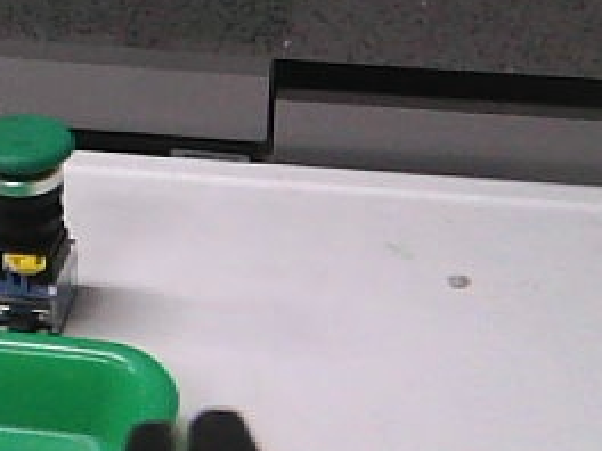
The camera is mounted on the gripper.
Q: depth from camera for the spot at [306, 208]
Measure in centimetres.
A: 51.7 centimetres
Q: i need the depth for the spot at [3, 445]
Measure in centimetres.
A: 36.6 centimetres
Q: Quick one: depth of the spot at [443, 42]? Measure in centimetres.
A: 50.9 centimetres
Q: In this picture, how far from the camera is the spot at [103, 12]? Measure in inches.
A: 20.0 inches
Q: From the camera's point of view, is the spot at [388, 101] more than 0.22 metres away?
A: yes
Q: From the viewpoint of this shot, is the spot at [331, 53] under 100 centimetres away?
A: yes
